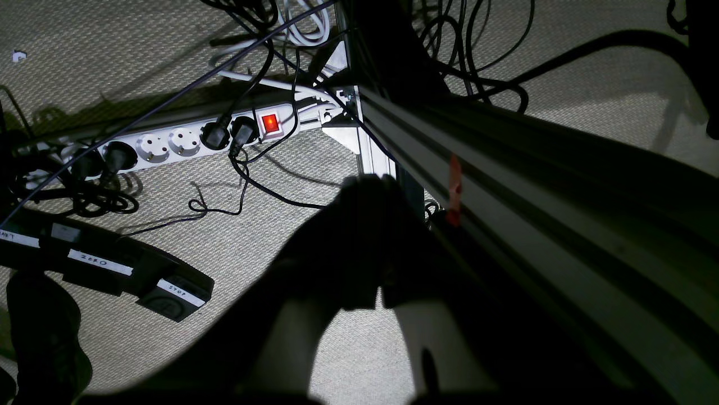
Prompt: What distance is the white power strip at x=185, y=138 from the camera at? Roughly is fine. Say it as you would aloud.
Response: forty-four centimetres

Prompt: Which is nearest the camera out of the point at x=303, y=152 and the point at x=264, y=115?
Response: the point at x=264, y=115

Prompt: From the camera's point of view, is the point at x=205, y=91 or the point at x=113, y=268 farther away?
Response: the point at x=113, y=268

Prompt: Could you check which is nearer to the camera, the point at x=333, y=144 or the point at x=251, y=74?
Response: the point at x=251, y=74

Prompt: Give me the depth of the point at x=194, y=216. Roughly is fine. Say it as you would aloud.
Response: fifty-nine centimetres

